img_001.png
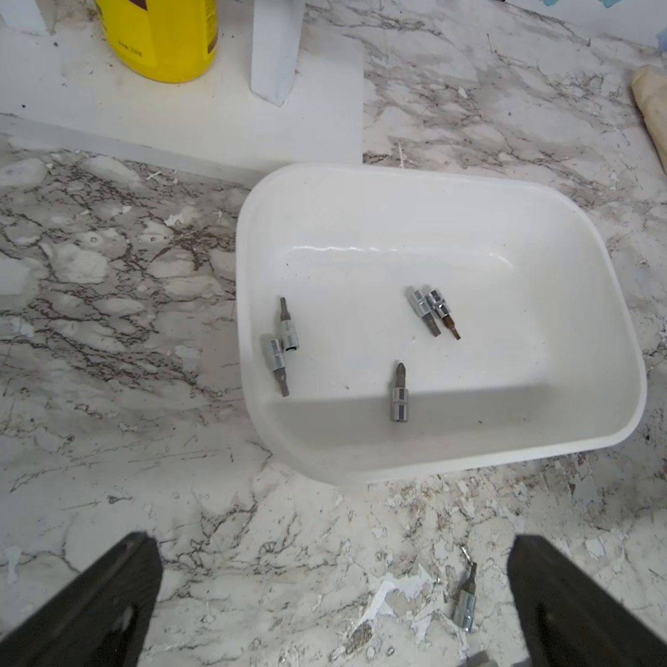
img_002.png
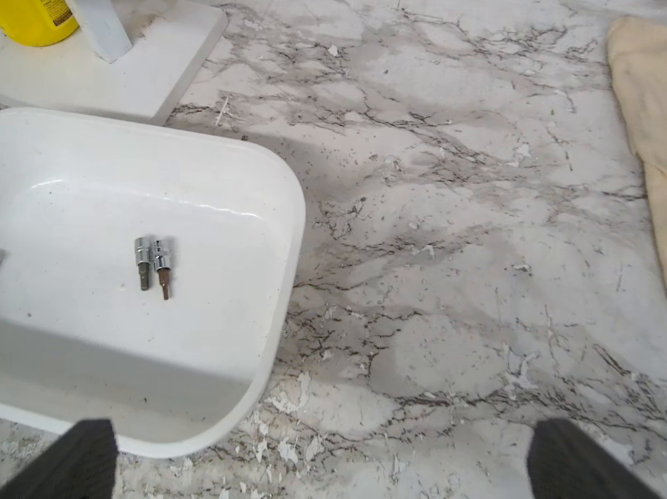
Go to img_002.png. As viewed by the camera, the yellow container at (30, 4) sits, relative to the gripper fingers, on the left.
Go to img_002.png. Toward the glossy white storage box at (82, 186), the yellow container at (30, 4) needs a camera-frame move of 0.052 metres right, 0.135 metres down and 0.019 metres back.
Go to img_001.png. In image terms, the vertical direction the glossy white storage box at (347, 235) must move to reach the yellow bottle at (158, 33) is up.
